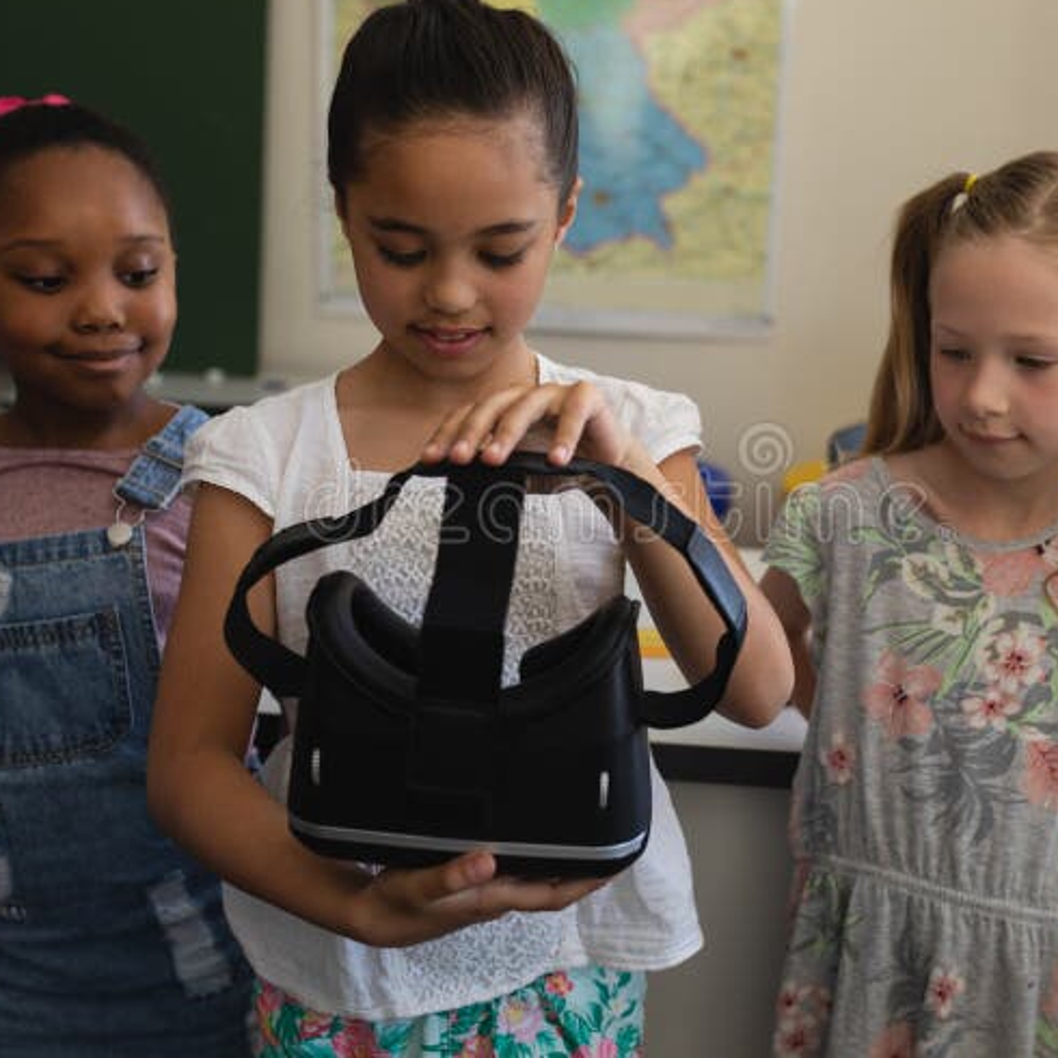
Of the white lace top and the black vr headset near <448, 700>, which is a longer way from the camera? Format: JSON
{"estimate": "white lace top"}
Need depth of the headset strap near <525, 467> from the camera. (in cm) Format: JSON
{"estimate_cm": 89.4}
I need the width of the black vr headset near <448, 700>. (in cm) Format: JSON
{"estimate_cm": 18.8}
